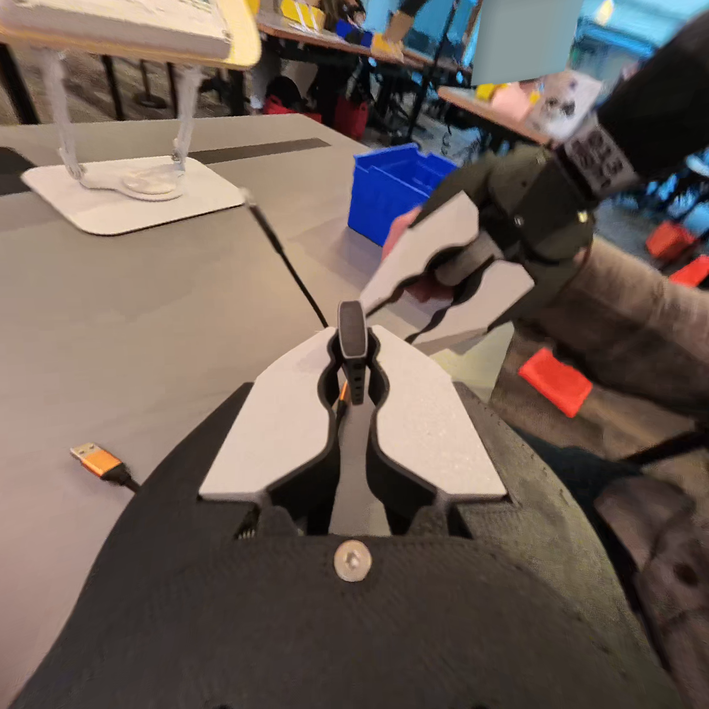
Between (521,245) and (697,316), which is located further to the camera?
(697,316)

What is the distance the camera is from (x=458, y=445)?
7.3cm

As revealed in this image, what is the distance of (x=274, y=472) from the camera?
67mm

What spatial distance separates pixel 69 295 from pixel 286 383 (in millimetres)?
312

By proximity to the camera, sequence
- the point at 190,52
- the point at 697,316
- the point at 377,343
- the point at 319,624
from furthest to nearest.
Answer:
1. the point at 190,52
2. the point at 697,316
3. the point at 377,343
4. the point at 319,624

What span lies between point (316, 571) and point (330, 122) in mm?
3913

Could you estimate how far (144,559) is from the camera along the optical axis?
52 millimetres

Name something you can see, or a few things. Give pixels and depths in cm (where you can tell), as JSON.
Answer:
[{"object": "hub", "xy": [351, 337], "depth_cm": 9.7}, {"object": "dark cable", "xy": [298, 279]}, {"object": "orange-collared plug", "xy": [342, 395]}, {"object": "white stand", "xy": [130, 192], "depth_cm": 38.9}, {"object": "blue bin", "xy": [391, 192], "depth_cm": 41.4}]

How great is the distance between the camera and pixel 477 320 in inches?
6.55

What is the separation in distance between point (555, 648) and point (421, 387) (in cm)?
5.9

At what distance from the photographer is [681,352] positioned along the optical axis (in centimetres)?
25.5

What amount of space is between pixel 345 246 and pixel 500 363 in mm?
279

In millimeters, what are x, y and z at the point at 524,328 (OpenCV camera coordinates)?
(171, -26, 299)

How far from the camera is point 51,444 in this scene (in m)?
0.200

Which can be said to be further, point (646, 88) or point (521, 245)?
point (521, 245)

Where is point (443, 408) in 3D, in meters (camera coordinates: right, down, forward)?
(0.025, 0.015, 0.084)

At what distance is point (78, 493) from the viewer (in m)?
0.187

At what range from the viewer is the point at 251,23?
0.386m
